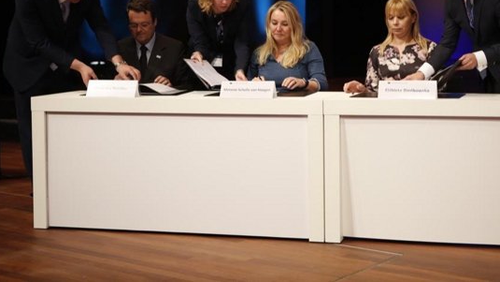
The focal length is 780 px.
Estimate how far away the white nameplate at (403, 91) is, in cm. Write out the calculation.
Opposite edges: (377, 89), (437, 89)
True size ≈ 22.9 cm
Size in the image = 437 − 377 = 60 px
Depth = focal length × true size ÷ size in the image = 780 × 22.9 ÷ 60 = 297.7 cm
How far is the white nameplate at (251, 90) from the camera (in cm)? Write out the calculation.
Opposite edges: (219, 89), (276, 89)
True size ≈ 22.5 cm
Size in the image = 276 − 219 = 57 px
Depth = focal length × true size ÷ size in the image = 780 × 22.5 ÷ 57 = 307.9 cm
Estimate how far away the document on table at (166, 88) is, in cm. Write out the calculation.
Opposite edges: (140, 83), (180, 93)
True size ≈ 18.1 cm
Size in the image = √((180 − 140)² + (93 − 83)²) = 41 px
Depth = focal length × true size ÷ size in the image = 780 × 18.1 ÷ 41 = 344.3 cm
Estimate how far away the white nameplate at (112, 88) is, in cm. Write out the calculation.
Opposite edges: (86, 88), (138, 89)
True size ≈ 21.7 cm
Size in the image = √((138 − 86)² + (89 − 88)²) = 52 px
Depth = focal length × true size ÷ size in the image = 780 × 21.7 ÷ 52 = 325.5 cm
